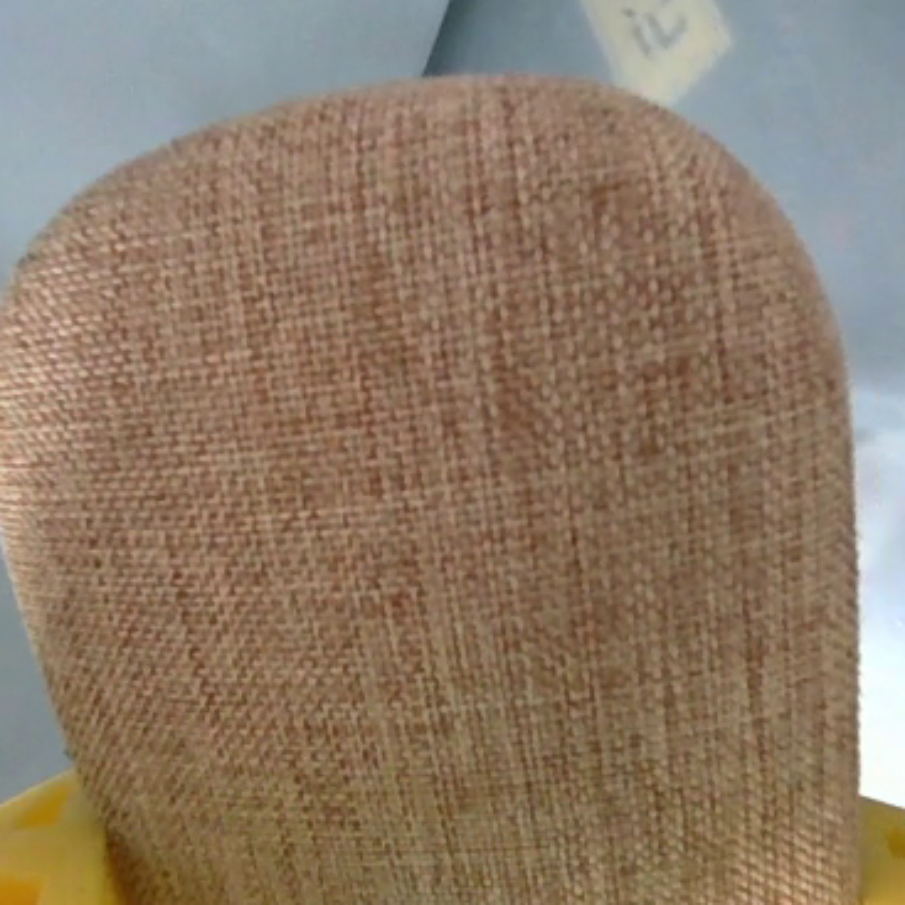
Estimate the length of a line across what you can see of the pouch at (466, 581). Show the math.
Physical size ≈ 5.8 cm
Edges: (15, 586), (855, 577)
Size in pixels = √((855 - 15)² + (586 - 577)²) = 840 px
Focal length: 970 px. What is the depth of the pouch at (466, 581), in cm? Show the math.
Distance from the camera = focal length · physical size / size in pixels = 970 · 5.8 / 840 = 6.7 cm
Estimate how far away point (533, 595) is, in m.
0.06
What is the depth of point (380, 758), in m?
0.07
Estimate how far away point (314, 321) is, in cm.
6.1
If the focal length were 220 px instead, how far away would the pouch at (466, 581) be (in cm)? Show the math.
Distance from the camera = focal length · physical size / size in pixels = 220 · 5.8 / 840 = 1.5 cm
